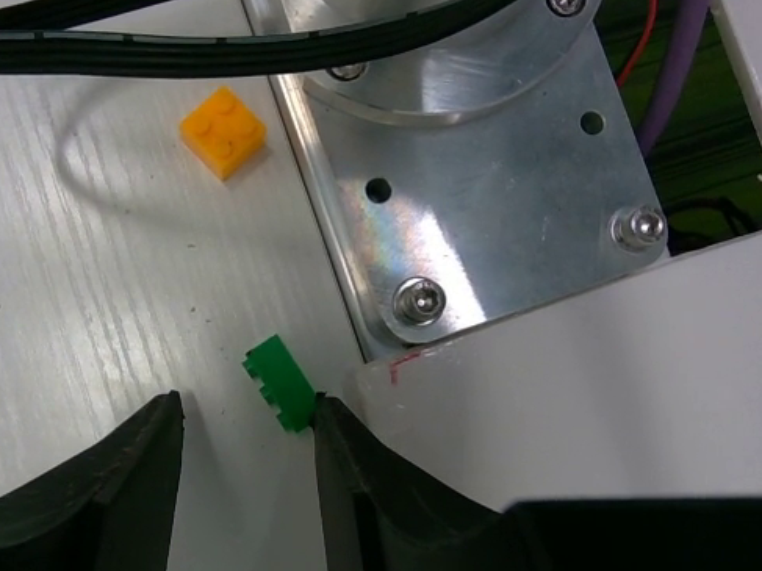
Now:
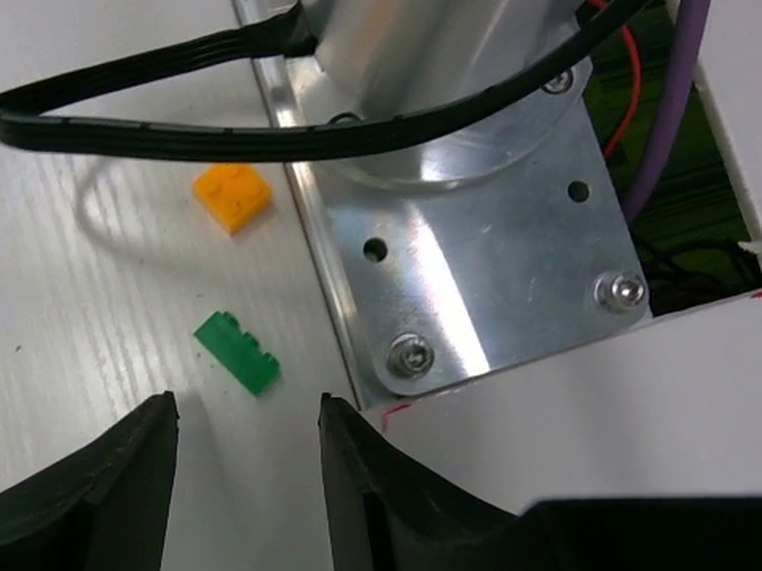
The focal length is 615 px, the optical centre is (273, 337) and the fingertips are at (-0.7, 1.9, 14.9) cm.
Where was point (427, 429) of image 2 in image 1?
[439, 383]
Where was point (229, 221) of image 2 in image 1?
[220, 164]
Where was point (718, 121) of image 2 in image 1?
[736, 47]
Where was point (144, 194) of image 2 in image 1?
[128, 139]
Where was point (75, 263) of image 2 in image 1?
[56, 215]
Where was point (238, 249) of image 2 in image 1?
[231, 195]
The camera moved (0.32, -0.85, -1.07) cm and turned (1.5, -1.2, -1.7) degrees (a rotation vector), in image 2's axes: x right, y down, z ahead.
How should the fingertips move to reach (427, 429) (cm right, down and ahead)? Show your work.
In image 1: (439, 383)
Lens distortion: small
Corrected for the turn = (439, 383) rotated by (-1.5, 1.2, 1.7) degrees = (452, 405)
Disparity in x = 452 − 427 = 25 px
Pixels from centre = 452 − 273 = 179 px
Depth = (focal length × move right − pixels from centre × move ahead) ÷ disparity = (615 × 0.32 − 179 × (-1.07)) ÷ 25 = (196.8 − (-191.53)) ÷ 25 = 388.33 ÷ 25 = 15.5 cm
Right of the camera = (x − centre x) × depth ÷ focal length = (427 − 273) × 15.5 ÷ 615 = 3.9 cm
Down from the camera = (y − centre y) × depth ÷ focal length = (429 − 337) × 15.5 ÷ 615 = 2.3 cm
From the fingertips = (right, down, depth) − fingertips = (3.9, 2.3, 15.5) − (-0.7, 1.9, 14.9) = (4.6, 0.4, 0.6) cm
If I closed now, would that point be between the fingertips? maybe
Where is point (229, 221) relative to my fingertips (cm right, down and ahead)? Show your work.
In image 1: (220, 164)
Lens distortion: small
Corrected for the turn = (220, 164) rotated by (-1.5, 1.2, 1.7) degrees = (238, 180)
Disparity in y = 180 − 221 = -41 px
Pixels from centre = 180 − 337 = -157 px
Depth = (focal length × move down − pixels from centre × move ahead) ÷ disparity = (615 × (-0.85) − (-157) × (-1.07)) ÷ (-41) = (-522.75 − 167.99) ÷ (-41) = -690.74 ÷ (-41) = 16.8 cm
Right of the camera = (x − centre x) × depth ÷ focal length = (229 − 273) × 16.8 ÷ 615 = -1.2 cm
Down from the camera = (y − centre y) × depth ÷ focal length = (221 − 337) × 16.8 ÷ 615 = -3.2 cm
From the fingertips = (right, down, depth) − fingertips = (-1.2, -3.2, 16.8) − (-0.7, 1.9, 14.9) = (-0.5, -5.1, 1.9) cm
If I closed now, would that point be between the fingertips? no
